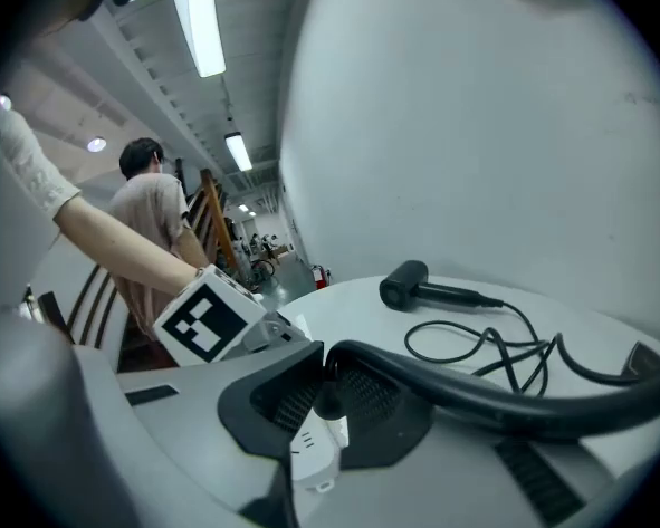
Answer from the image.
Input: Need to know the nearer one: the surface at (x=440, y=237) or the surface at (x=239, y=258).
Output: surface at (x=440, y=237)
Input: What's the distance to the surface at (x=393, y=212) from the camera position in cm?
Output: 54
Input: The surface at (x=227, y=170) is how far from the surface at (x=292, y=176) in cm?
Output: 184
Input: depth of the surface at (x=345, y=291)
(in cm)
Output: 47
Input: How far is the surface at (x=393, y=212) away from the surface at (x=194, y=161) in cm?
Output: 275
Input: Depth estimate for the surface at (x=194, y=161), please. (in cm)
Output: 177
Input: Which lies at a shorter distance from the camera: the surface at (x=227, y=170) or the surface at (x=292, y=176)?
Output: surface at (x=292, y=176)
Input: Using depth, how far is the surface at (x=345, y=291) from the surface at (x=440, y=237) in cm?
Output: 30
